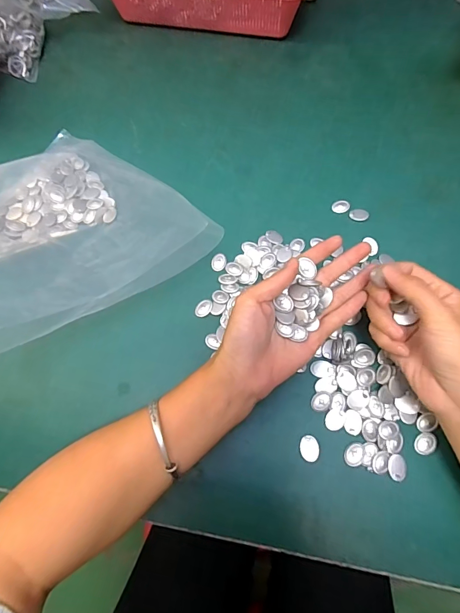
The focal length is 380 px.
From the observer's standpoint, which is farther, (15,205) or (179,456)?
(15,205)

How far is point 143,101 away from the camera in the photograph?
466 mm

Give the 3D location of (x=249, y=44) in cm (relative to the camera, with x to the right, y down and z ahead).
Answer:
(2.6, -36.7, 49.4)

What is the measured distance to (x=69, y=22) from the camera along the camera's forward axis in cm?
50.1

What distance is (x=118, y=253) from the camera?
346mm

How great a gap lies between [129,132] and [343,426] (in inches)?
15.89

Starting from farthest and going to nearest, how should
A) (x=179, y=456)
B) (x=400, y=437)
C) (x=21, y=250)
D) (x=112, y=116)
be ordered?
(x=112, y=116)
(x=21, y=250)
(x=400, y=437)
(x=179, y=456)

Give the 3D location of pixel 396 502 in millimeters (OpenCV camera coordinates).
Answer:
(130, 152, 320)

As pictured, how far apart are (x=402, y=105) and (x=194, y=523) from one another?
1.660 feet

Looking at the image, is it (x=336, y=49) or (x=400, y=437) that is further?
(x=336, y=49)

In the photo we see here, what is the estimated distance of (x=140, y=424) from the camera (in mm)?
296

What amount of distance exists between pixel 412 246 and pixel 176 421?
0.957 feet

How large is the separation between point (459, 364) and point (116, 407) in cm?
27.4

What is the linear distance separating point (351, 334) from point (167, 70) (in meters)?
0.42

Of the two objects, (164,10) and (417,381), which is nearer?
(417,381)

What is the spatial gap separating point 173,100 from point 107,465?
1.392 feet

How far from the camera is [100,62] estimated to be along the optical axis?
0.48 m

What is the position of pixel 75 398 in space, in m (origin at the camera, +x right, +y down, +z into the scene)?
(-0.140, 0.081, 0.347)

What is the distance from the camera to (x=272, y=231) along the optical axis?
0.40 meters

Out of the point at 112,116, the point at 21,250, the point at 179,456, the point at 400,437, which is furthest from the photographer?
the point at 112,116

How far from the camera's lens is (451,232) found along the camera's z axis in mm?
400

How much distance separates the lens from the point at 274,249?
15.31 inches

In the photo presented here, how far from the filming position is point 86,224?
40.4cm
